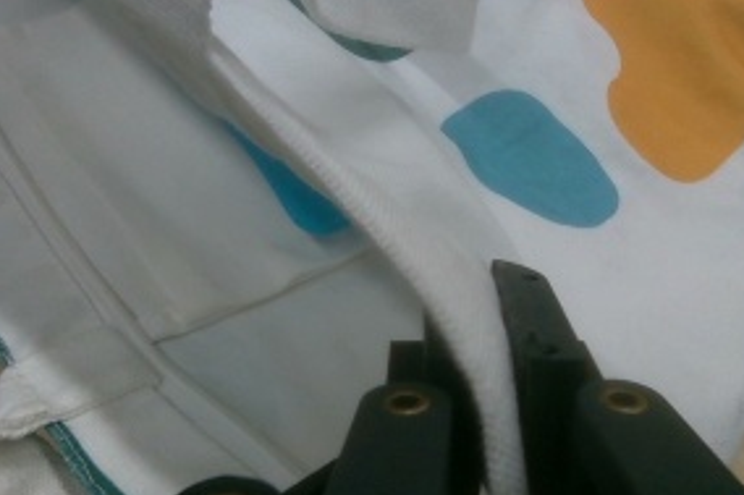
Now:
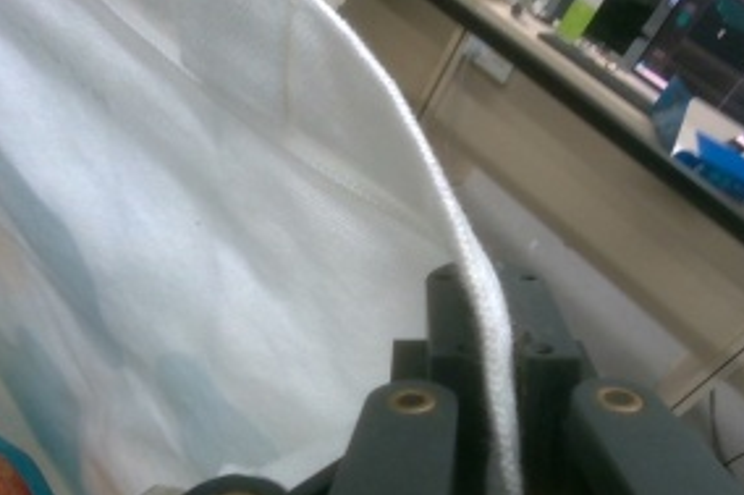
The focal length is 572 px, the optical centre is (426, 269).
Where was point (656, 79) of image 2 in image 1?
out of view
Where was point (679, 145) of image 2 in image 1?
out of view
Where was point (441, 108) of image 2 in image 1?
out of view
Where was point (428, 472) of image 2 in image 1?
on the gripper
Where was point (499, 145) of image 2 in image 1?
out of view
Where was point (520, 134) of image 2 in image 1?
out of view
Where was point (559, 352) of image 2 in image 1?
on the gripper
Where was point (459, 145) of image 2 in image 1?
out of view
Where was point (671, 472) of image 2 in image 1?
on the gripper
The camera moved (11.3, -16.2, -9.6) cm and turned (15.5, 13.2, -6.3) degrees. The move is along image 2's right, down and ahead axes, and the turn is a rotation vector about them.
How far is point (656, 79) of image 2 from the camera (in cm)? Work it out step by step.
Same point in image 1: out of view, so can't triangulate
Depth ≈ 186.8 cm
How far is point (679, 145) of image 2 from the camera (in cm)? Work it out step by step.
Same point in image 1: out of view, so can't triangulate
Depth ≈ 135.0 cm
